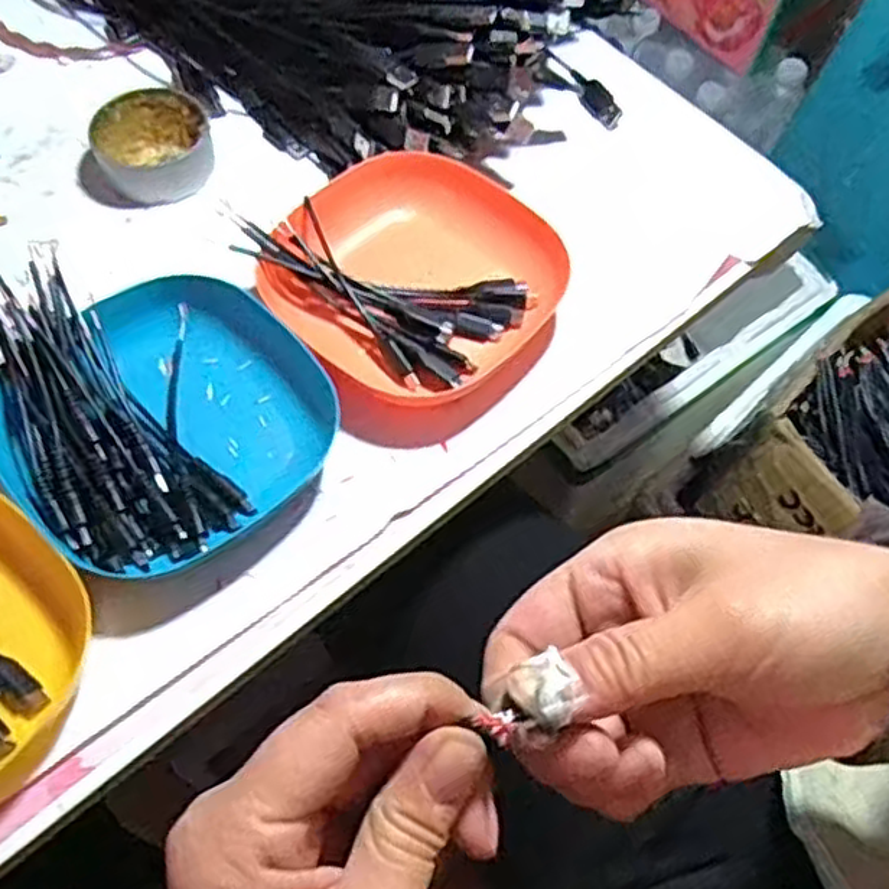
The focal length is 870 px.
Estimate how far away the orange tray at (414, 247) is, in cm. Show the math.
Edge pixels: (314, 193), (520, 353)
Real size ≈ 13.5 cm
Apparent size = √((520 - 314)² + (353 - 193)²) = 261 px
Distance = focal length × real size / apparent size = 870 × 13.5 / 261 = 45.0 cm
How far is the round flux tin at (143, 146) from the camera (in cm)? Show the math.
Edge pixels: (89, 146), (213, 146)
Real size ≈ 7.1 cm
Apparent size = 213 - 89 = 124 px
Distance = focal length × real size / apparent size = 870 × 7.1 / 124 = 49.8 cm
